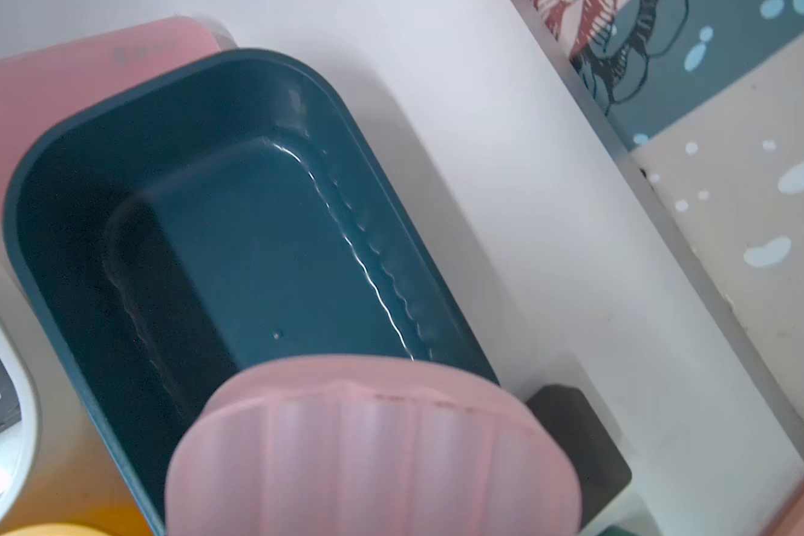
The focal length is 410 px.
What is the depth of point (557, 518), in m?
0.07
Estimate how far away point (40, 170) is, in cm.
18.2
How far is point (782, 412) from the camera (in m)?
0.31
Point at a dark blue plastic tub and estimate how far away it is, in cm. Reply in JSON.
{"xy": [213, 244], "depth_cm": 24.4}
